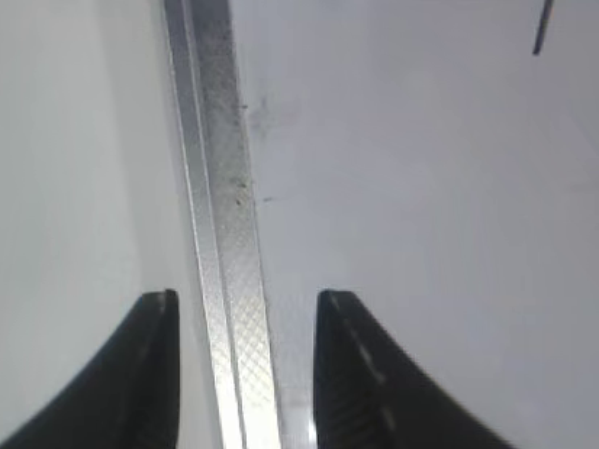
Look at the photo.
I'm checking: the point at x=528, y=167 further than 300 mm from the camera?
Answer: No
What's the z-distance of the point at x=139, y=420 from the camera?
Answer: Approximately 82 mm
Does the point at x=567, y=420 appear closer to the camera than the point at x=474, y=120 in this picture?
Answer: No
